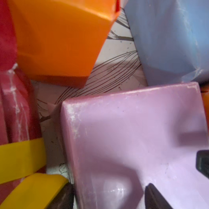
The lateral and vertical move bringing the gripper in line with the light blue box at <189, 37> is 79mm right and 94mm up.
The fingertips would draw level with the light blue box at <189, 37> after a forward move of 89mm.
